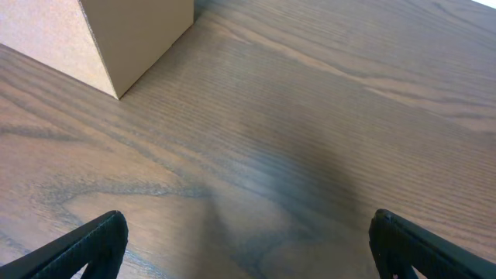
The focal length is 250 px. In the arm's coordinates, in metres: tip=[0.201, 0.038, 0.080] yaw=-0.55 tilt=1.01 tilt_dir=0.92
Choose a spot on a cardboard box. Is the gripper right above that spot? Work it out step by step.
Cardboard box: at (98, 39)
Spot straight below the gripper: (223, 261)
Error right in the picture ≈ -0.100 m
Error up in the picture ≈ 0.129 m
Picture right, in the arm's axes = (cos(yaw), sin(yaw)) = (cos(-0.55), sin(-0.55)) = (0.853, -0.523)
Picture up, in the arm's axes = (-sin(yaw), cos(yaw)) = (0.523, 0.853)
Move = error right * picture right + error up * picture up = -0.100 * (0.853, -0.523) + 0.129 * (0.523, 0.853) = (-0.018, 0.162) m
New position = tip + move = (0.201, 0.038) + (-0.018, 0.162) = (0.183, 0.200) m
Distance to move = sqrt((-0.018)^2 + 0.162^2) = 0.163 m
Lined up (within 0.02 m)? 0.163 >= 0.02, so no
